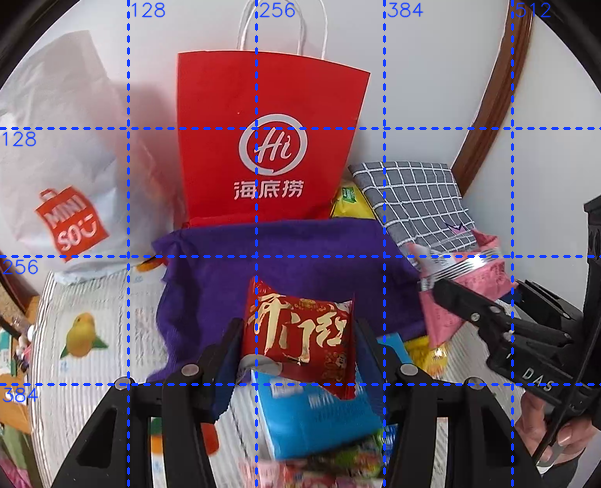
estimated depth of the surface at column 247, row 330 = 98mm
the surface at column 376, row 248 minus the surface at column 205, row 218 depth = 62mm
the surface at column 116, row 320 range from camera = 222mm
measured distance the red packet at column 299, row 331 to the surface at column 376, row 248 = 309mm
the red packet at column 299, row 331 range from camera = 96mm
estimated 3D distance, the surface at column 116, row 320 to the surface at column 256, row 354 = 256mm
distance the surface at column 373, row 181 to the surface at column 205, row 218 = 305mm
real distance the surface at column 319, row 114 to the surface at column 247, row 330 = 256mm
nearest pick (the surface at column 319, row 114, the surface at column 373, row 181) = the surface at column 319, row 114
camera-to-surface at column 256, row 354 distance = 88mm
